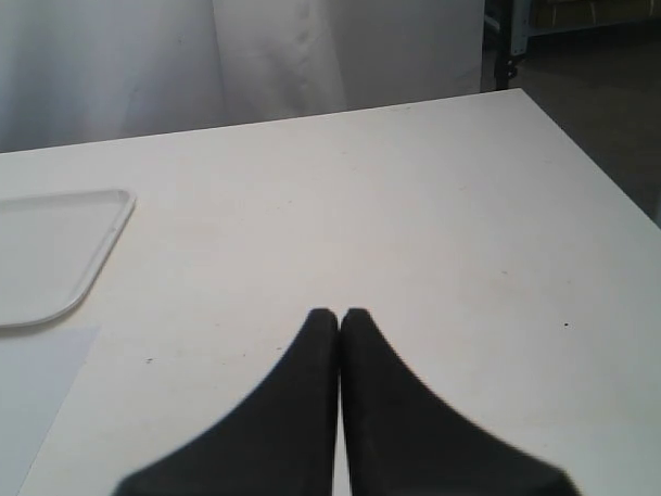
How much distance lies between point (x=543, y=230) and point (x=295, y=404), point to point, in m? Looks like 0.409 meters.
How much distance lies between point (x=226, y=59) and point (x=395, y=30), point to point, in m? Looks like 0.271 meters.
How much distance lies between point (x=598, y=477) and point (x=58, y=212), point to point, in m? Looks like 0.507 meters.
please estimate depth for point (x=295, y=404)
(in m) Maybe 0.077 meters.
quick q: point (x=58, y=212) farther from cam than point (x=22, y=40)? No
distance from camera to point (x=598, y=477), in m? It's 0.272 meters away.
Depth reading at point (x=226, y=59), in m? Roughly 0.811 meters.
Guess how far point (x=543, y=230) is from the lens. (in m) It's about 0.443 meters away.
